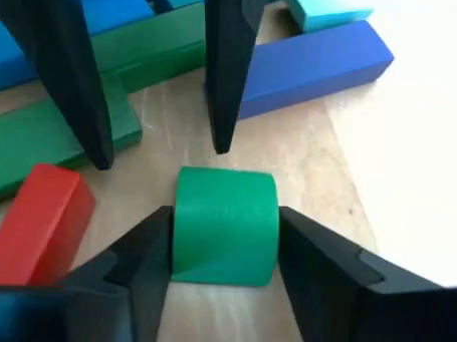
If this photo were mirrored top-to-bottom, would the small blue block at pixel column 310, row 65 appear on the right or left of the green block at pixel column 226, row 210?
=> right
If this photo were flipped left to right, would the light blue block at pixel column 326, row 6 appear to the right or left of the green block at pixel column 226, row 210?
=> left
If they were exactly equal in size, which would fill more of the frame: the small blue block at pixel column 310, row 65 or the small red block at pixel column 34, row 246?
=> the small red block
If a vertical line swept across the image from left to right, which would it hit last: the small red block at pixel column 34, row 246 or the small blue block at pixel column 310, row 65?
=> the small blue block
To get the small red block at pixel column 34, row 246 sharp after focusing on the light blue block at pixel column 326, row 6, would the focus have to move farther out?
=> no
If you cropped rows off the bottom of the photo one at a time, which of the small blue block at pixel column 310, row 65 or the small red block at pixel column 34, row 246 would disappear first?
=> the small red block
